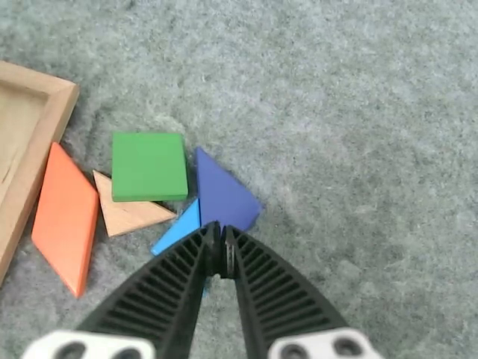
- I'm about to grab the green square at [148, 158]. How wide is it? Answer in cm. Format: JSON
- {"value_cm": 3.5}
